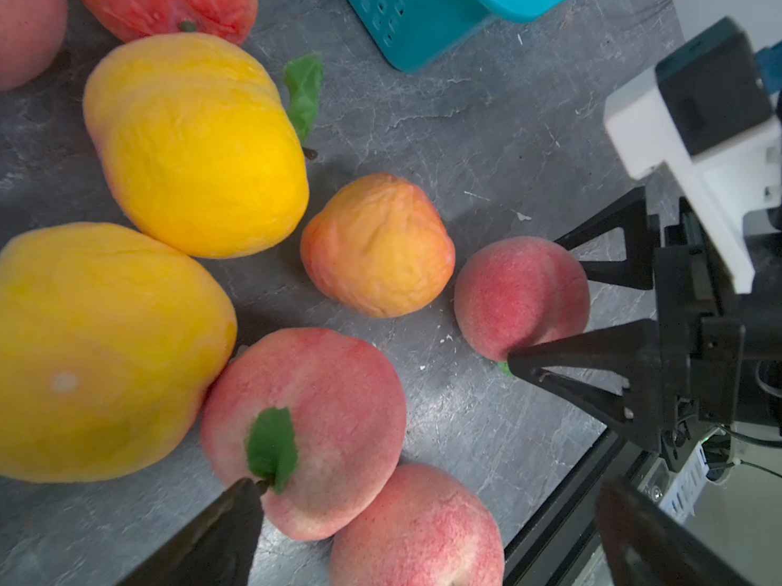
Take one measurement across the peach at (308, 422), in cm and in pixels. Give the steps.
True size ≈ 7.0 cm
Opposite edges: (234, 362), (383, 484)
Apparent size = √((383 - 234)² + (484 - 362)²) = 193 px
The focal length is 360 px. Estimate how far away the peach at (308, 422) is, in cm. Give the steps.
Distance = focal length × true size / apparent size = 360 × 7.0 / 193 = 13.1 cm
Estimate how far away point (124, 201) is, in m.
0.119
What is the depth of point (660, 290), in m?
0.156
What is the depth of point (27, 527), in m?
0.134
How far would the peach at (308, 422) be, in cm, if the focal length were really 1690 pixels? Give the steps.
Distance = focal length × true size / apparent size = 1690 × 7.0 / 193 = 61.3 cm
